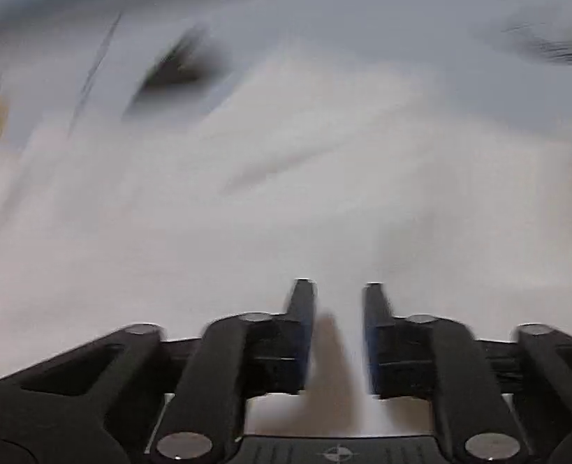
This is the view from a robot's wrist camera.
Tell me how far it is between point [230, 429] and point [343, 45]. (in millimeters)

I get 298 mm.

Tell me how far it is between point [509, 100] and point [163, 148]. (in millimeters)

I get 199 mm.

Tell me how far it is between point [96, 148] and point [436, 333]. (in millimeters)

I get 271 mm.

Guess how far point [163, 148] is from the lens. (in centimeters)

Maybe 29.7 cm.

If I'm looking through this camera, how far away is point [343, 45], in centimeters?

That's 32.2 cm.

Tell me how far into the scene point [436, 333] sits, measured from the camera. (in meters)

Maybe 0.095 m.

